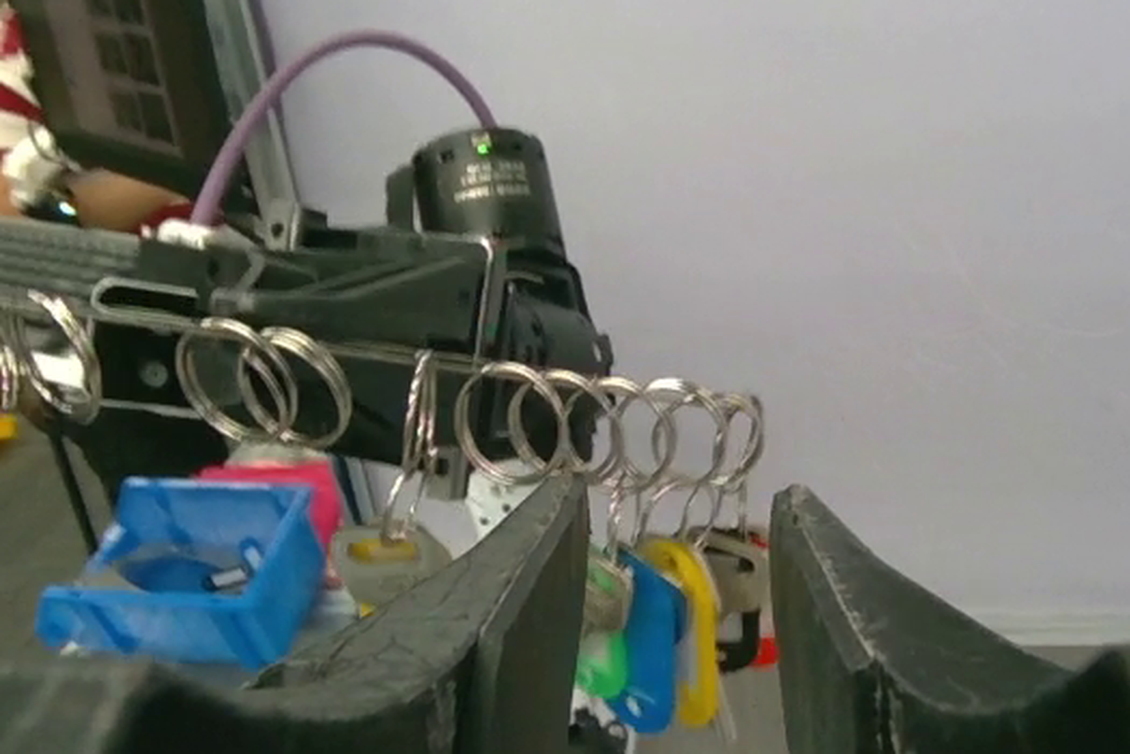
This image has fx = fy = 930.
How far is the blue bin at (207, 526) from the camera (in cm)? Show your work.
True size ≈ 23.4 cm
Opposite edges: (90, 561), (320, 580)
Apparent size = √((320 − 90)² + (580 − 561)²) = 231 px
Depth = focal length × true size ÷ apparent size = 930 × 23.4 ÷ 231 = 94.2 cm
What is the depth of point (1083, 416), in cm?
87.7
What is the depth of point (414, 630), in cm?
8.5
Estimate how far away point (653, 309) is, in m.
0.845
